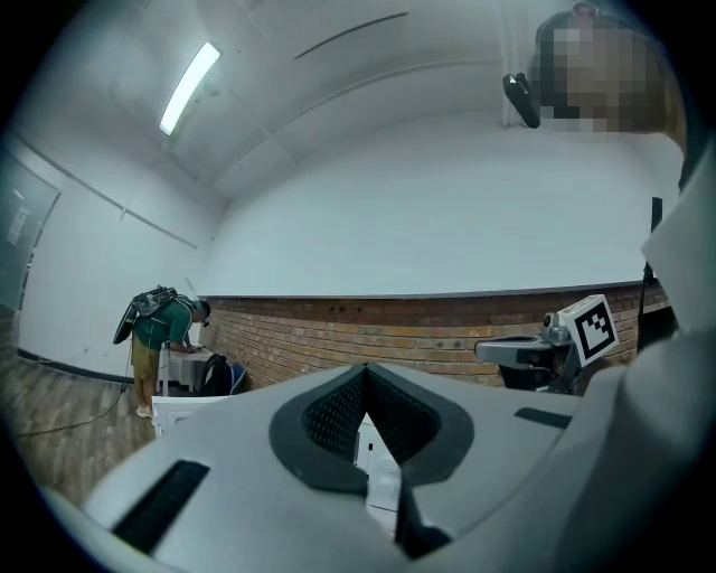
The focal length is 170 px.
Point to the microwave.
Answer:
[378, 476]

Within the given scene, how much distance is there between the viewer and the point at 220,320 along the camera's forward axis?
5.412ft

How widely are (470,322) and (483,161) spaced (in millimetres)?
1038

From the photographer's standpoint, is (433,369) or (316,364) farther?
(316,364)

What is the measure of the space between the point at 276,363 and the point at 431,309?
3.716ft

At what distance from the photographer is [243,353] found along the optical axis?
131.6 cm

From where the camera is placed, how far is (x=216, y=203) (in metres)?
2.193

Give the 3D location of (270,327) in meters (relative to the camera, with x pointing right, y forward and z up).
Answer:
(-0.729, 1.267, -0.353)

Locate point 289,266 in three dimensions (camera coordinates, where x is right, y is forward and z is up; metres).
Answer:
(-0.512, 1.177, 0.128)

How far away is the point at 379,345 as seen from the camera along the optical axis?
890 millimetres

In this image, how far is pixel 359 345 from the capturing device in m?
0.935

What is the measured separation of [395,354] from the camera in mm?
841

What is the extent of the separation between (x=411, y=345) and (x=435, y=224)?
0.652 meters

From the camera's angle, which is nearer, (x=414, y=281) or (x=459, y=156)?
(x=414, y=281)

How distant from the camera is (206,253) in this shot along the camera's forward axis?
2114 mm

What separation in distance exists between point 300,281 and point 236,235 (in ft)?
4.811

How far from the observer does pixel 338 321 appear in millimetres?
1037

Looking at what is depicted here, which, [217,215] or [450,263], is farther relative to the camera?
[217,215]
